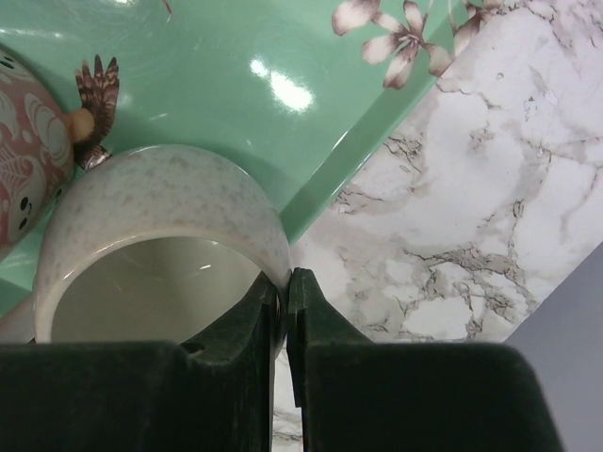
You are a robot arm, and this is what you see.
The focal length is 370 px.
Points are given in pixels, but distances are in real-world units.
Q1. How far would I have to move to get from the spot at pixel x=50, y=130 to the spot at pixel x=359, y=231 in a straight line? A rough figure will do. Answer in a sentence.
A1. The distance separating the spot at pixel x=50, y=130 and the spot at pixel x=359, y=231 is roughly 161 mm.

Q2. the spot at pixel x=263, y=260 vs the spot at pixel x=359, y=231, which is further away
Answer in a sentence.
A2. In terms of distance to the camera, between the spot at pixel x=263, y=260 and the spot at pixel x=359, y=231 the larger belongs to the spot at pixel x=359, y=231.

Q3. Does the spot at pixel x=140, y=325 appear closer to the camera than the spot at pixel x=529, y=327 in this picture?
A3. yes

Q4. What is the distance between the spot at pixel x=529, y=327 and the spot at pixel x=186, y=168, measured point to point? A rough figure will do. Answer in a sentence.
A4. The spot at pixel x=529, y=327 and the spot at pixel x=186, y=168 are 300 mm apart.

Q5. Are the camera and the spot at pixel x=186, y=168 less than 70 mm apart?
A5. no

